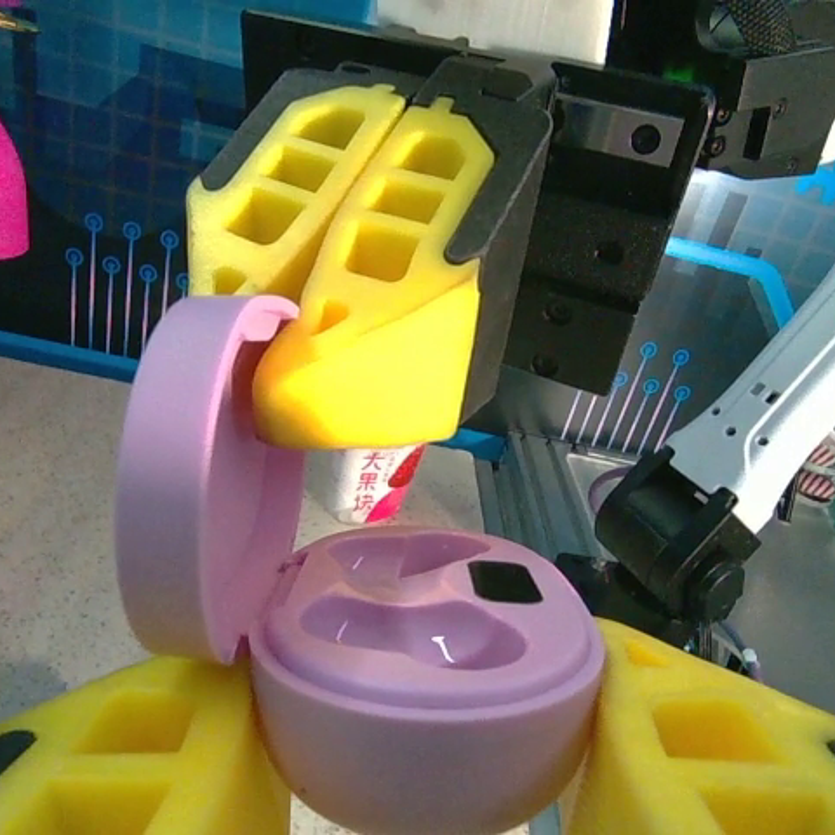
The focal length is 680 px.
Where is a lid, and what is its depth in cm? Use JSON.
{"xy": [209, 496], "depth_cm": 6.0}
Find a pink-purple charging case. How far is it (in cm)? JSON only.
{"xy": [434, 734], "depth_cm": 5.8}
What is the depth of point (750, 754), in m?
0.06
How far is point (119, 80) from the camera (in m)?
0.60
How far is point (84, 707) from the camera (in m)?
0.07
